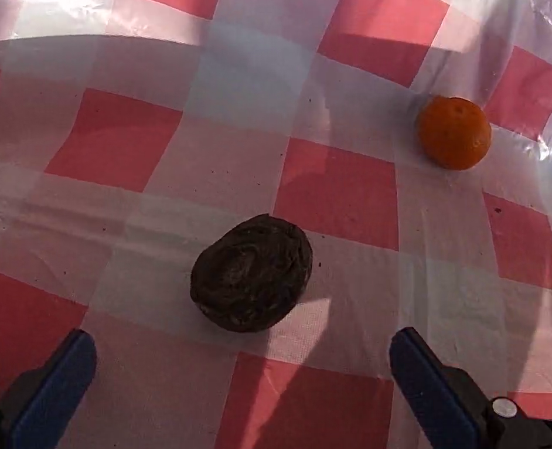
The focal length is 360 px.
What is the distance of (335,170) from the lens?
6.78 inches

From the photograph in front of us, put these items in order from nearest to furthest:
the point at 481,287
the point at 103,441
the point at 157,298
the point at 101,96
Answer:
1. the point at 103,441
2. the point at 157,298
3. the point at 481,287
4. the point at 101,96

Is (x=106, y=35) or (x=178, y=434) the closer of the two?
(x=178, y=434)

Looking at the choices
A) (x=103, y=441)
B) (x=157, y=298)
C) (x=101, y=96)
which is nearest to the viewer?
(x=103, y=441)

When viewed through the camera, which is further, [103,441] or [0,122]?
[0,122]

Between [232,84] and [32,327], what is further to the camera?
[232,84]

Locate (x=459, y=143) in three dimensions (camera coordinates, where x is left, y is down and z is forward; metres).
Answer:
(-0.097, -0.042, 0.169)

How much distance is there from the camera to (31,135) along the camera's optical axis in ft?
0.519

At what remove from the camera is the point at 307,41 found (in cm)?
16.8

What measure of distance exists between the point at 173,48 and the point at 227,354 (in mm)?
149

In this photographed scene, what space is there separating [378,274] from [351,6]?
128 millimetres

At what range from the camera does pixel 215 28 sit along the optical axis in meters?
0.162

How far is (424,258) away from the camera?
0.149 m

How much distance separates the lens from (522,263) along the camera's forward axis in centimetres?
15.7

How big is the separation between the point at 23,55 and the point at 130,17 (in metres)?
0.066

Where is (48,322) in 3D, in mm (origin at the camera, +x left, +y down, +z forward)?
(83, 36, 110)

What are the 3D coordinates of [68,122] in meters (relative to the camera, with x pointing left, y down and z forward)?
(0.109, -0.055, 0.164)

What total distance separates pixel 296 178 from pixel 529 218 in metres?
0.144

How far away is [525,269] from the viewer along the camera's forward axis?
0.155 meters

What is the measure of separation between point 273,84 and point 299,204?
71 millimetres

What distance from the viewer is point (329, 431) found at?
10.4 centimetres

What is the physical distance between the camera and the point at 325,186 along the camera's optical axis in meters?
0.165

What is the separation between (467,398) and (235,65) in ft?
0.574
